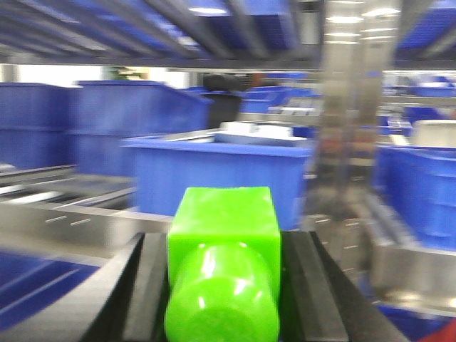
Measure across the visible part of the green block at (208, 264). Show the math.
True size: about 3.1 cm
Edges: (168, 264), (281, 264)
Size in pixels = 281 - 168 = 113 px
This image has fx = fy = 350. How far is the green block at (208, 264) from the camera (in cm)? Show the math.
Depth = focal length * true size / size in pixels = 350 * 3.1 / 113 = 9.6 cm
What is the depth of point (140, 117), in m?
1.047
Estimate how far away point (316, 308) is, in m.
0.081
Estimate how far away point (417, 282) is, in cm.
60.0
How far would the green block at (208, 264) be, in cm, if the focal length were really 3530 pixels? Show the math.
Depth = focal length * true size / size in pixels = 3530 * 3.1 / 113 = 96.8 cm
